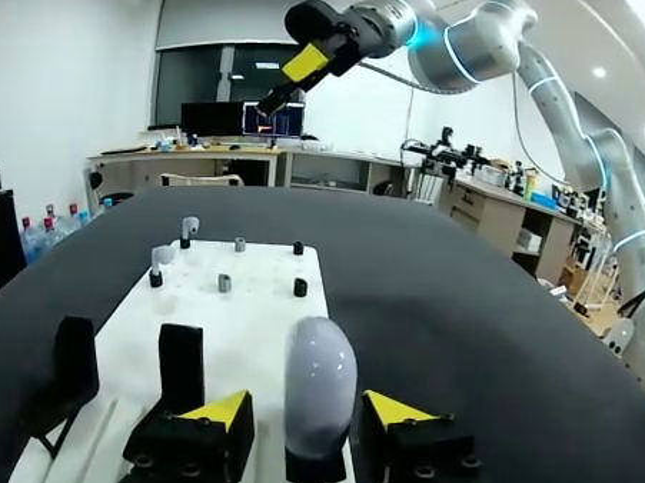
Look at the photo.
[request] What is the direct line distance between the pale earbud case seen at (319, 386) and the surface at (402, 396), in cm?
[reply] 9.6 cm.
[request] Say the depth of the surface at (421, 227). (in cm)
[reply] 49.7 cm.
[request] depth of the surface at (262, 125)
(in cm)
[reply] 257.3 cm.
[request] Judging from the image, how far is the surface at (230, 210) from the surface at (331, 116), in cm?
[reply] 259.6 cm.
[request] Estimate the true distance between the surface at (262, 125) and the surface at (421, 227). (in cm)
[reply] 242.8 cm.
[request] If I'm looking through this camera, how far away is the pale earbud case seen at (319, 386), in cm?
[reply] 8.3 cm.
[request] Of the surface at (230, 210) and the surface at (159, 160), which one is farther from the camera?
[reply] The surface at (159, 160).
